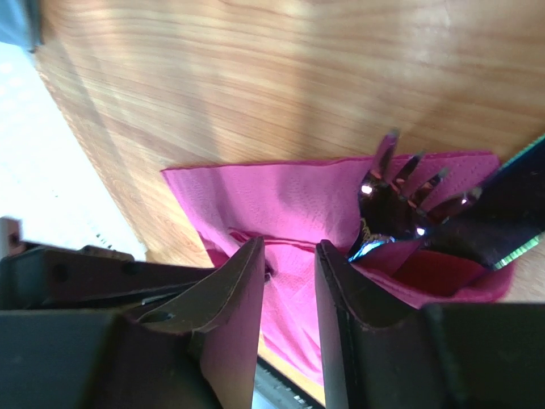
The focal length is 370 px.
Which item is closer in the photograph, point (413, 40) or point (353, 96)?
point (413, 40)

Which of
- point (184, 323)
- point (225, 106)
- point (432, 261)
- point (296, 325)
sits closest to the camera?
point (184, 323)

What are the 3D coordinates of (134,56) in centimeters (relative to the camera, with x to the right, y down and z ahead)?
(-6.7, -7.2, 18.0)

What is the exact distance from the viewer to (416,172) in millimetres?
104

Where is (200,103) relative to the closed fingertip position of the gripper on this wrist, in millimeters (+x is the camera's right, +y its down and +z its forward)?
(-39, -62, 16)

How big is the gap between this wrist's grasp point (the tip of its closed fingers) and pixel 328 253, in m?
0.03

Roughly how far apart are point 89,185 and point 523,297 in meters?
0.36

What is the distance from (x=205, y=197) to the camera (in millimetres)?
217

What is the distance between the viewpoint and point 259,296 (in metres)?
0.13

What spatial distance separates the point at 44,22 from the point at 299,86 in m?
0.20

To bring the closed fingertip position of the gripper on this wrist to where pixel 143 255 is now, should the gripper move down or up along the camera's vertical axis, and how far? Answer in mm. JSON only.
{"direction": "down", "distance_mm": 45}

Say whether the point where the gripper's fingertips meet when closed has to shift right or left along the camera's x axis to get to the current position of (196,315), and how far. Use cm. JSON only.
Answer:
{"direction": "left", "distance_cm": 2.2}

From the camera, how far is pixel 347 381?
0.06m

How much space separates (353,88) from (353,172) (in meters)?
0.03

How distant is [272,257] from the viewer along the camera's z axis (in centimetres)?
20.0

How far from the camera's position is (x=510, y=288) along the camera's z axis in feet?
0.34

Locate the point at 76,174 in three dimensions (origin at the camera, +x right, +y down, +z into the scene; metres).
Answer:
(-0.177, -0.028, 0.339)

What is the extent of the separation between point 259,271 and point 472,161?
0.08 m

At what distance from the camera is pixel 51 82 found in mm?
298

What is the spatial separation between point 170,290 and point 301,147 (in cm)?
10.2

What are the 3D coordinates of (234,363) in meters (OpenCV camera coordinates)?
(-0.008, 0.035, 0.081)

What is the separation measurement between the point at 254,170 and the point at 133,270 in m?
0.07

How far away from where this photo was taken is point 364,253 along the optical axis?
0.14 metres

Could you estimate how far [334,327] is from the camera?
0.269ft

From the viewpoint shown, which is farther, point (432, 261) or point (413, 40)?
point (432, 261)

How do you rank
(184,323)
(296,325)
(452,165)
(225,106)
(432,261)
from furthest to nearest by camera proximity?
1. (296,325)
2. (225,106)
3. (432,261)
4. (452,165)
5. (184,323)

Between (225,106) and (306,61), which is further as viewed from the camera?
(225,106)
